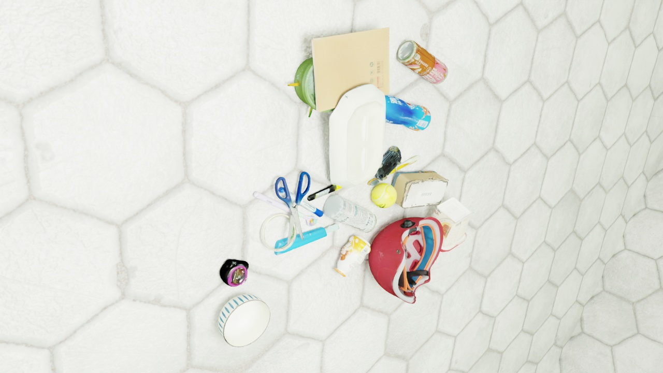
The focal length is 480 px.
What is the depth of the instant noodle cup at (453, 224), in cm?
137.8
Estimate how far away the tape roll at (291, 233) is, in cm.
107.4
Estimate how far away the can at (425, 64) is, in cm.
117.4
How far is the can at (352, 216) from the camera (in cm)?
118.1
